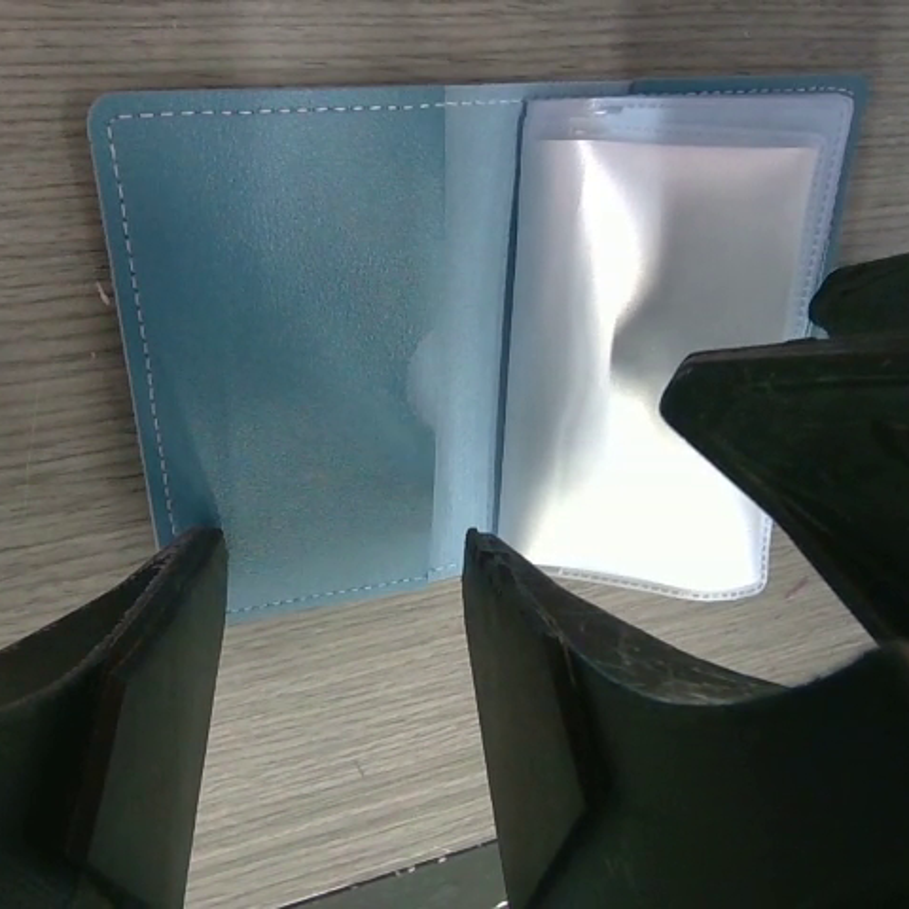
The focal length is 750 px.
Tell me the gap between the fingertips and the blue card holder @ (309, 241). -> Measured from the fingertips, the blue card holder @ (309, 241) is 6.0 cm away.
